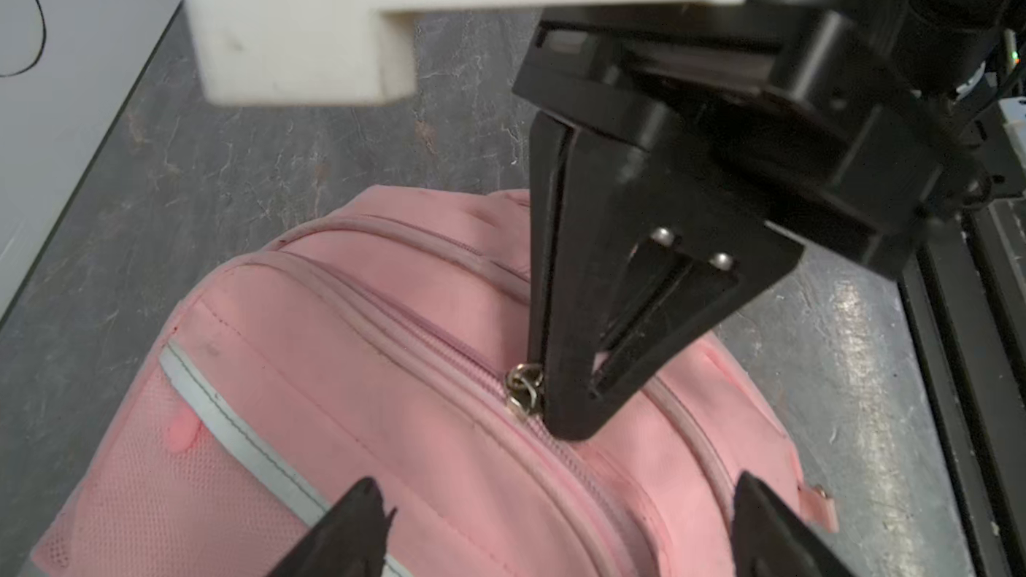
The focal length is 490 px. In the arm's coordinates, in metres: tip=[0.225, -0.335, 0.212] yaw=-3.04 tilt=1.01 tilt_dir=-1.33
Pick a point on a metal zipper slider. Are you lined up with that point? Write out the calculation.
Metal zipper slider: pixel (524, 378)
Spot straight below the gripper: (594, 509)
Offset right in the image ~ -0.015 m
Offset up in the image ~ 0.030 m
Image right, in the arm's axes = (cos(yaw), sin(yaw)) = (cos(-3.04), sin(-3.04)) = (-0.995, -0.101)
Image up, in the arm's axes = (-sin(yaw), cos(yaw)) = (0.101, -0.995)
Move = offset right * image right + offset up * image up = -0.015 * (-0.995, -0.101) + 0.030 * (0.101, -0.995) = (0.018, -0.028) m
Target = tip + move = (0.225, -0.335) + (0.018, -0.028) = (0.243, -0.363) m
Distance to move = sqrt(0.018**2 + (-0.028)**2) = 0.033 m
Lined up (within 0.02 m)? 0.033 >= 0.02, so no
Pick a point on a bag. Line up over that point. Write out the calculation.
Bag: pixel (329, 362)
Spot straight below the gripper: (594, 509)
Offset right in the image ~ -0.091 m
Offset up in the image ~ 0.043 m
Image right, in the arm's axes = (cos(yaw), sin(yaw)) = (cos(-3.04), sin(-3.04)) = (-0.995, -0.101)
Image up, in the arm's axes = (-sin(yaw), cos(yaw)) = (0.101, -0.995)
Move = offset right * image right + offset up * image up = -0.091 * (-0.995, -0.101) + 0.043 * (0.101, -0.995) = (0.095, -0.034) m
Target = tip + move = (0.225, -0.335) + (0.095, -0.034) = (0.320, -0.369) m
Distance to move = sqrt(0.095**2 + (-0.034)**2) = 0.101 m
Already lined up (within 0.02 m)? 0.101 >= 0.02, so no
